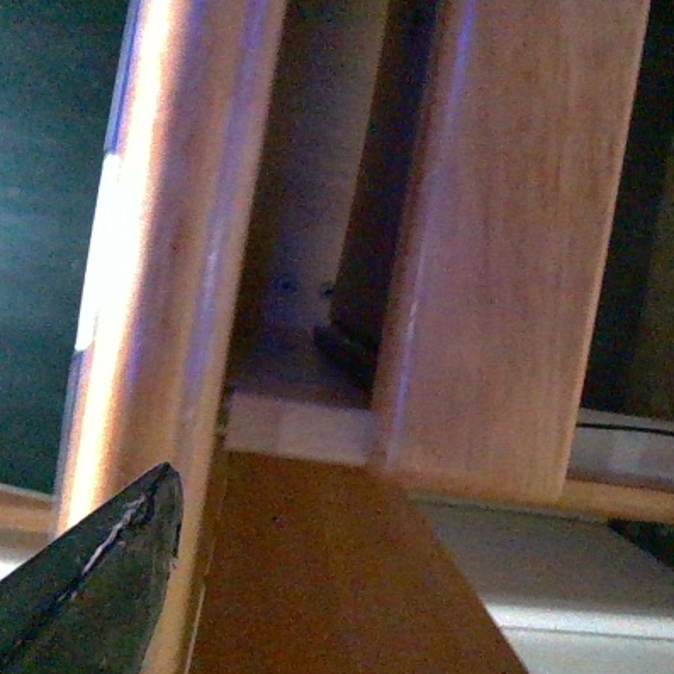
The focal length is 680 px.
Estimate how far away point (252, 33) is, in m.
0.14
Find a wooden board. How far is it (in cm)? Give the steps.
Pixel: (544, 11)
Endpoints: (410, 190), (609, 224)
Apparent size = sqrt((609 - 410)**2 + (224 - 190)**2) = 202 px
Physical size ~ 4.4 cm
Distance = focal length * physical size / apparent size = 680 * 4.4 / 202 = 14.8 cm
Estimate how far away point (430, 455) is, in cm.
15.0
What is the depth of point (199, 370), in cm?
13.9
